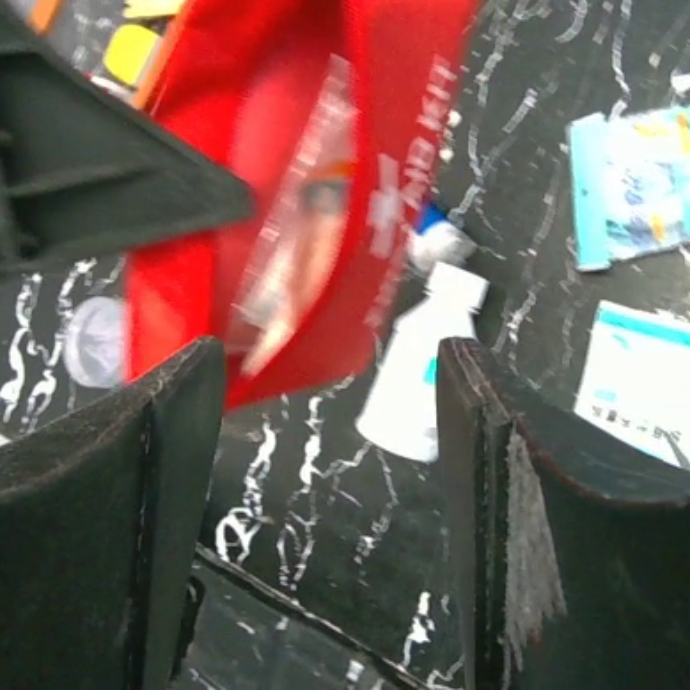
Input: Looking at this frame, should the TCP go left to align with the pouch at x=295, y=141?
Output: Yes
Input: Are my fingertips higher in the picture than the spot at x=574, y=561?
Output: Yes.
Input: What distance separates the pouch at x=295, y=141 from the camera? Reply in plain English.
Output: Close to 9.6 inches.
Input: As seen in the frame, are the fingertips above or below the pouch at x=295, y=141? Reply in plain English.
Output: The fingertips appear below the pouch at x=295, y=141 in the frame.
